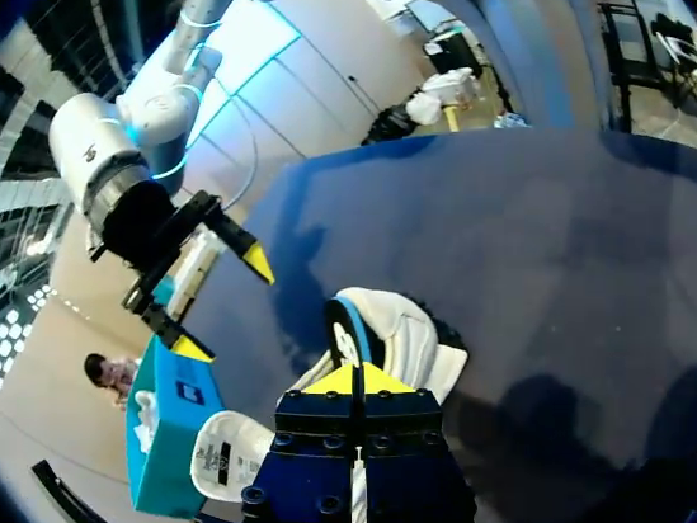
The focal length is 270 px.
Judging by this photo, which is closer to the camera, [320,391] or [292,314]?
[320,391]

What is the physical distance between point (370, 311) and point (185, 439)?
37.3 centimetres

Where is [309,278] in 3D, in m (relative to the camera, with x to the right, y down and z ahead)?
(-0.067, 0.029, 0.453)

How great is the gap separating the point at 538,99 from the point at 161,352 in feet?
3.444

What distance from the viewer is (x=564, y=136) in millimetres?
252

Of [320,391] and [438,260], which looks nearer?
[320,391]

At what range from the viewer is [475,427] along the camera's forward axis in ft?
0.582

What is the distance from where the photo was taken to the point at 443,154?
0.402 metres

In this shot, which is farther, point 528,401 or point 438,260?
point 438,260

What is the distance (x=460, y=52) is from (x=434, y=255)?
249.7cm

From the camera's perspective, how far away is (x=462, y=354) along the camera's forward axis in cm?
21.2

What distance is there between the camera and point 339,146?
7.435 ft

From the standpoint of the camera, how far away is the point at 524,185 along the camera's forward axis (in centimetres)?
26.8

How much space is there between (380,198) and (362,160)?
0.584 ft

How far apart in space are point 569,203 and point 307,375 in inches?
12.46

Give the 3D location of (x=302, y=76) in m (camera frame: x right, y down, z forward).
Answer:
(-0.396, -1.532, 1.829)

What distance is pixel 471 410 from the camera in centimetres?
18.8

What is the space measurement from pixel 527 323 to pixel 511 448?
0.112 m

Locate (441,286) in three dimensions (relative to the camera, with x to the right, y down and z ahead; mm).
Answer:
(101, 27, 281)

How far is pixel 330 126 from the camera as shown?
7.008ft

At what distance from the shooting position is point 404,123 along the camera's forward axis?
2.066 m

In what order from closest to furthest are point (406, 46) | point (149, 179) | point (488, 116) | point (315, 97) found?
point (149, 179), point (488, 116), point (315, 97), point (406, 46)

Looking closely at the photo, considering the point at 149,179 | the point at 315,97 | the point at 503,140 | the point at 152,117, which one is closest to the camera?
the point at 149,179
